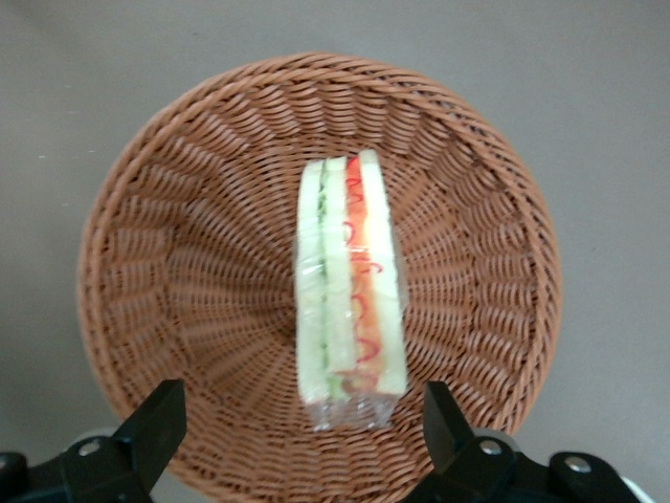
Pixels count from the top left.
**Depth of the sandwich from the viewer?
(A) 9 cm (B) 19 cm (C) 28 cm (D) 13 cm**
(B)

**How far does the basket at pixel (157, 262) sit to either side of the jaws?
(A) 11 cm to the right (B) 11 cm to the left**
(B)

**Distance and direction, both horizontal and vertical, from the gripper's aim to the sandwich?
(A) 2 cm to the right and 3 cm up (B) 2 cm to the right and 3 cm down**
(A)

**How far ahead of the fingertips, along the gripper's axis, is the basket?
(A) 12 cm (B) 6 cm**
(A)

